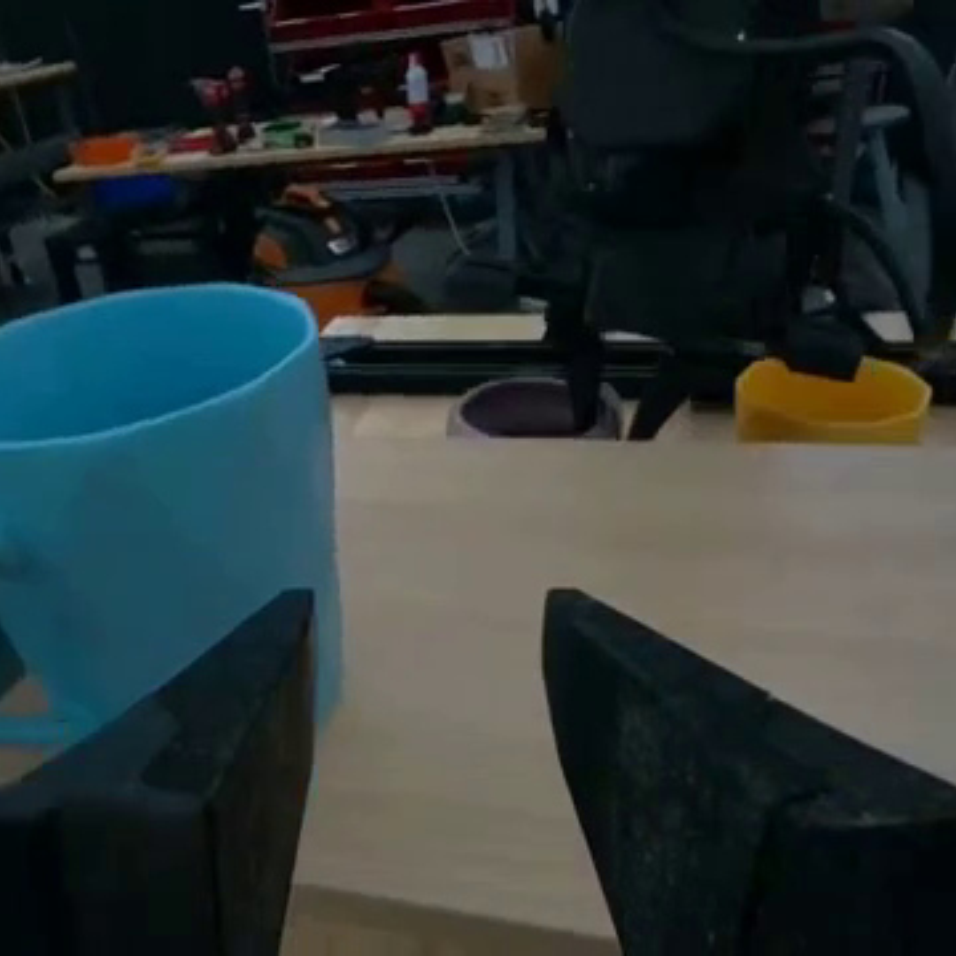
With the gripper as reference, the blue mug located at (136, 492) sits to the left.
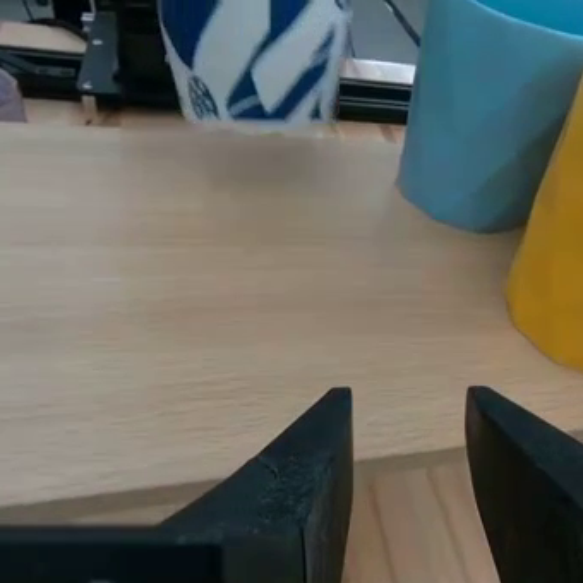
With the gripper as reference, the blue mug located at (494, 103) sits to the right.
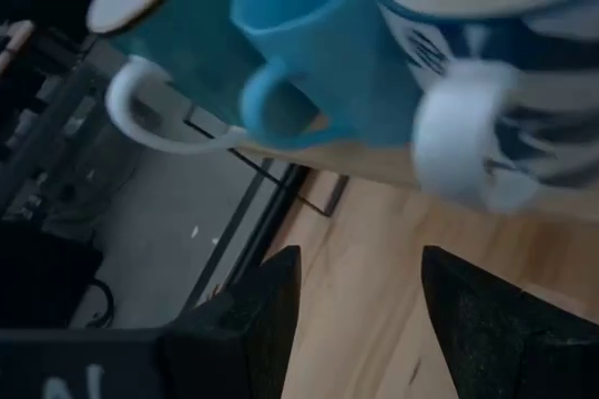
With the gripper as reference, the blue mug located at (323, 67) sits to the left.
